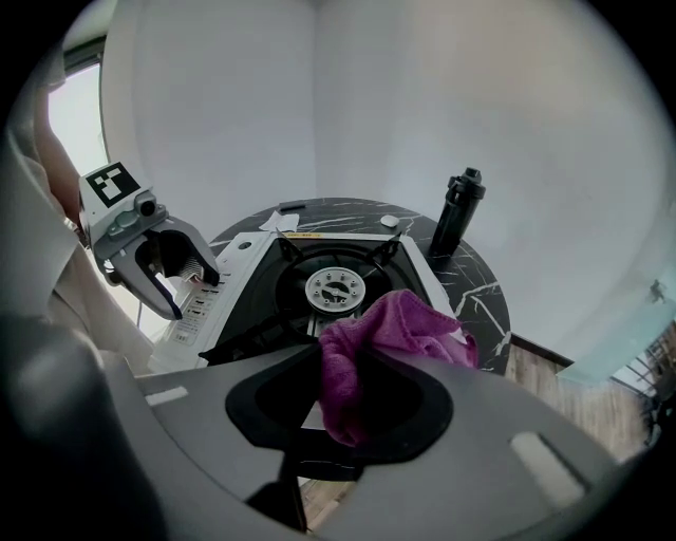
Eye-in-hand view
[request] Distance from the spot at pixel x=385, y=338 to the spot at pixel x=304, y=237 in cm? No need to be exact. Spell it out.
[reply] twenty-one centimetres
[request] How far away does the spot at pixel x=265, y=203 sit from the point where this was shot in cm? No need to be exact. Spell it out.
[reply] eighty-one centimetres
[request] Depth of the spot at pixel x=294, y=359 from the viewer in cm? No need to be exact. Spell it out.
[reply] eight centimetres
[request] Measure how far the spot at pixel x=294, y=359 and the spot at pixel x=406, y=173 are from each other. Answer in cm. No need to be exact. Spell it out.
[reply] ninety-one centimetres
[request] Taking the spot at pixel x=304, y=237 as the closer one, how much farther is the spot at pixel x=315, y=136 in cm? No need to be exact. Spell it out.
[reply] sixty centimetres
[request] Give me the range from the camera to the spot at pixel x=421, y=225. Answer in cm. No need to be exact. Spell it out.
[reply] forty-nine centimetres
[request] Does the spot at pixel x=406, y=173 appear closer to the camera than the spot at pixel x=385, y=338 in this picture?
[reply] no
[request] What's the spatial distance between the spot at pixel x=265, y=203 and the spot at pixel x=315, y=136 in cm? No need to be exact. Spell it out.
[reply] fifty-six centimetres
